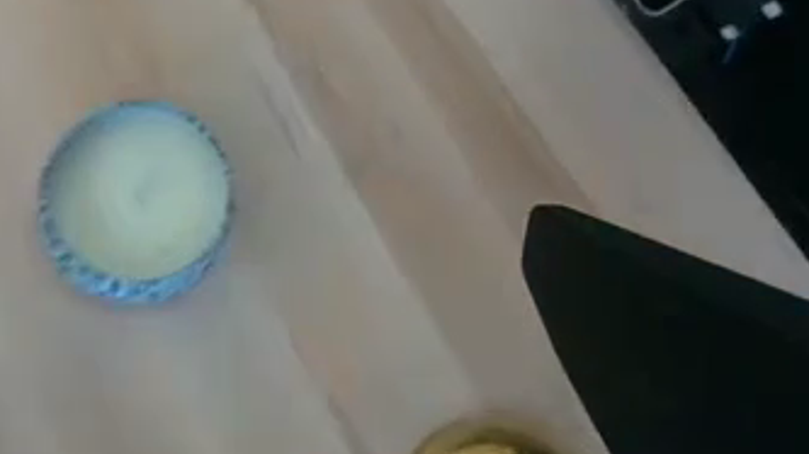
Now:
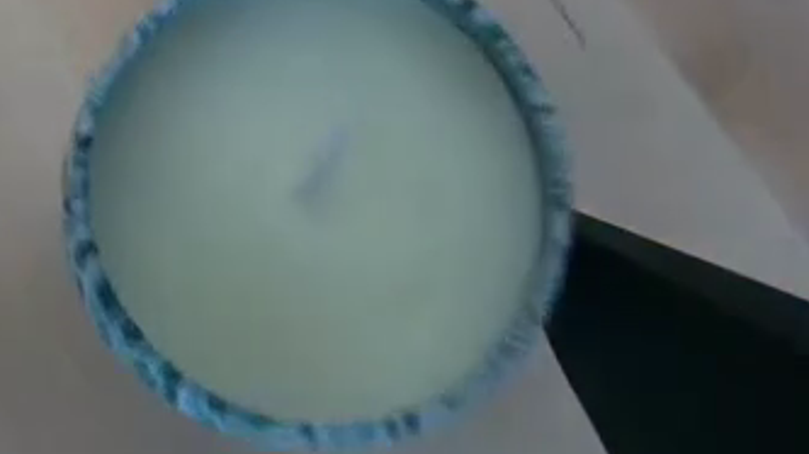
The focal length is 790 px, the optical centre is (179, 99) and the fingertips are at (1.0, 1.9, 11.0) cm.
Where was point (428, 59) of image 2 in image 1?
[186, 144]
